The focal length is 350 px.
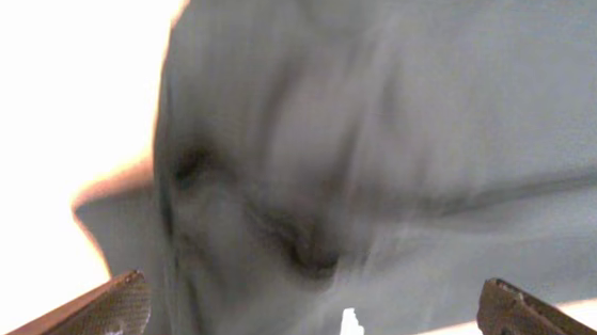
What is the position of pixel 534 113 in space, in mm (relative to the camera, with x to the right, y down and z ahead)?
(172, -39, 242)

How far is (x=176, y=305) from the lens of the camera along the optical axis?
0.900 ft

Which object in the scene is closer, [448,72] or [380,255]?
[448,72]

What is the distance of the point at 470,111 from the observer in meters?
0.241

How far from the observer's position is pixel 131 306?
0.089 meters

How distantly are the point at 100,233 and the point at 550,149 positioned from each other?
1.110ft

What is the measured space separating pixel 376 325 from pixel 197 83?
0.234 metres

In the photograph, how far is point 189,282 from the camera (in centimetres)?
27.0

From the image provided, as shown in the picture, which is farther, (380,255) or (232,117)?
(380,255)

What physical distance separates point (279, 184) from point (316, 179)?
27mm

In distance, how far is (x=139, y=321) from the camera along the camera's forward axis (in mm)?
93

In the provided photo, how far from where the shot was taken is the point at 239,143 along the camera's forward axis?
0.800 ft

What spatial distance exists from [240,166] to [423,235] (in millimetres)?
148

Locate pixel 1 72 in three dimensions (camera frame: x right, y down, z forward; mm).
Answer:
(-190, -61, 230)

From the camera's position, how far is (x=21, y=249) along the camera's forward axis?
0.852ft

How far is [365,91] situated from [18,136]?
0.236 m

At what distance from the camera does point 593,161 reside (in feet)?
0.827

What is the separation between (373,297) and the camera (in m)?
0.276

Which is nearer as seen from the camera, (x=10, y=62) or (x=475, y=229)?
(x=10, y=62)

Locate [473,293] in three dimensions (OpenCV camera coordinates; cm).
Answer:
(14.5, 10.5, 27.8)
